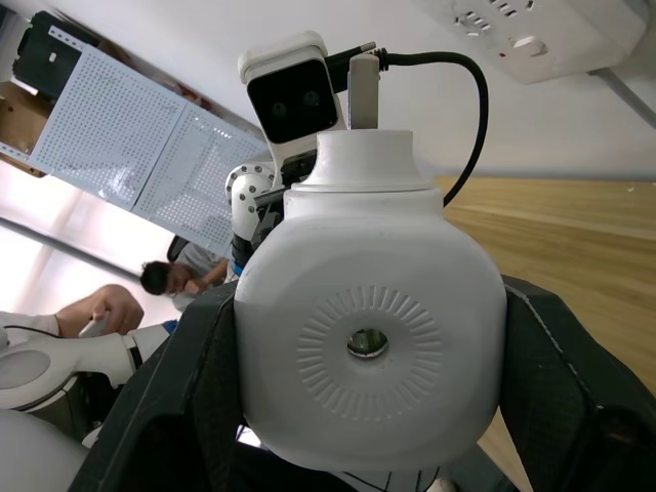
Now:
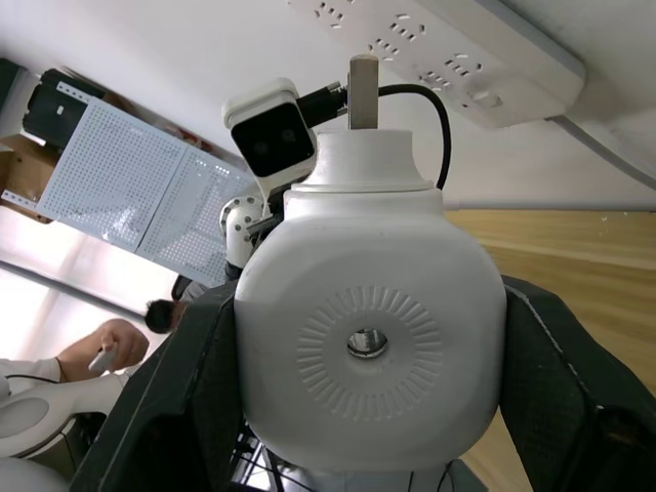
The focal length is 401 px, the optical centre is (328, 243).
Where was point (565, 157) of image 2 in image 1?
[599, 120]
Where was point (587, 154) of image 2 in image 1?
[626, 116]
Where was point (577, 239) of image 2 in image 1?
[598, 210]
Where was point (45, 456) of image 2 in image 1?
[46, 411]
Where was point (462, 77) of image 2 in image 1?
[507, 18]
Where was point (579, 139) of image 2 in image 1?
[621, 99]
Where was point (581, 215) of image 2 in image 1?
[604, 186]
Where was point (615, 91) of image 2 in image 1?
out of view
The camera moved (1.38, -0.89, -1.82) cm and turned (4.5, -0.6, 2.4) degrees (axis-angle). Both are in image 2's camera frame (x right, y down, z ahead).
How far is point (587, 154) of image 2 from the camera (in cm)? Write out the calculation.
Match in image 1: (626, 116)
Lens distortion: too large to triangulate
Depth: about 31.0 cm
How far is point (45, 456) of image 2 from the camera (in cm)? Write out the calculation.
Match in image 1: (46, 411)
Lens distortion: small
Without the rotation = (46, 411) rotated by (-4.5, 0.6, -2.4) degrees = (50, 460)
Shift in x = 50 - 45 = 5 px, too small to triangulate
Depth: about 26.2 cm
